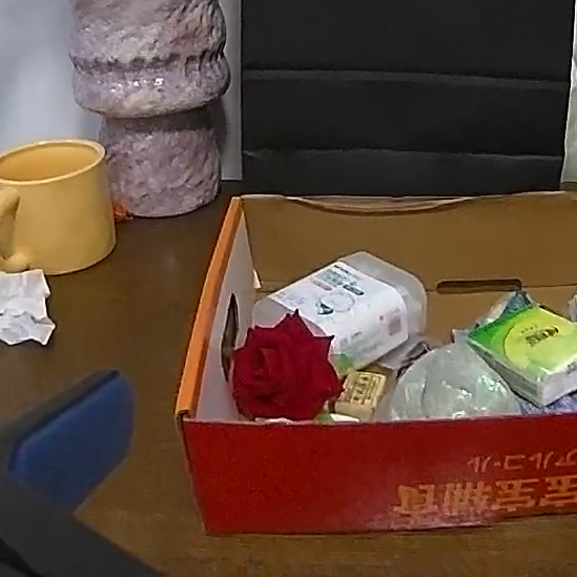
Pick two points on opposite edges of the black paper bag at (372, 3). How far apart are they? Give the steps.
Actual size ~ 25.5 cm
Edge pixels: (241, 0), (575, 8)
Apparent size = sqrt((575 - 241)**2 + (8 - 0)**2) = 334 px
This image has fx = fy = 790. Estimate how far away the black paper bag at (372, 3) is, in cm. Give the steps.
Distance from the camera = focal length * actual size / apparent size = 790 * 25.5 / 334 = 60.3 cm
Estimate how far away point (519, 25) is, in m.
0.59
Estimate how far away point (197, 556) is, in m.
0.32
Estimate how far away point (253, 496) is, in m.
0.32
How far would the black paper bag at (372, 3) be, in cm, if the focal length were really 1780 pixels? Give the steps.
Distance from the camera = focal length * actual size / apparent size = 1780 * 25.5 / 334 = 135.9 cm
